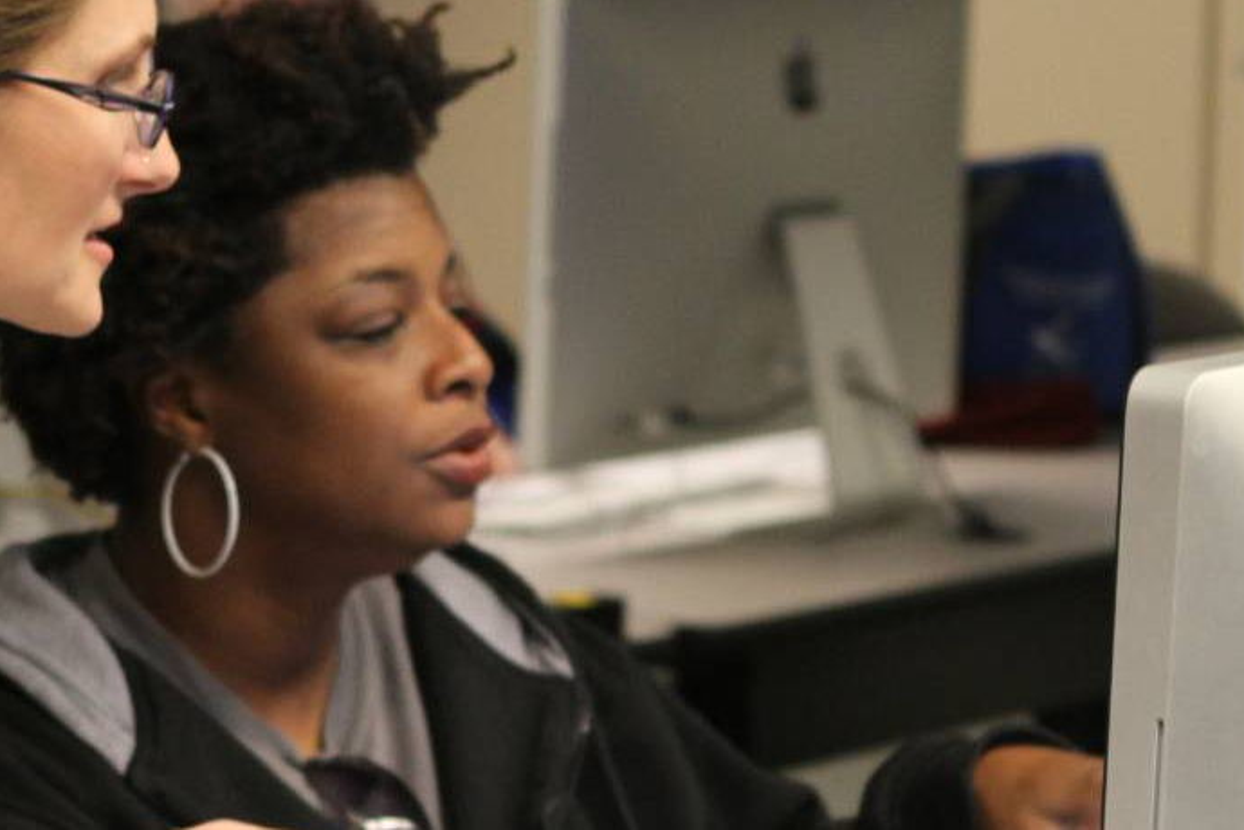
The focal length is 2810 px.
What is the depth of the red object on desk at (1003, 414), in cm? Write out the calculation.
Edge pixels: (921, 424), (1110, 424)
Actual size ≈ 19.6 cm
Size in pixels = 1110 − 921 = 189 px
Depth = focal length × actual size / size in pixels = 2810 × 19.6 / 189 = 291.4 cm
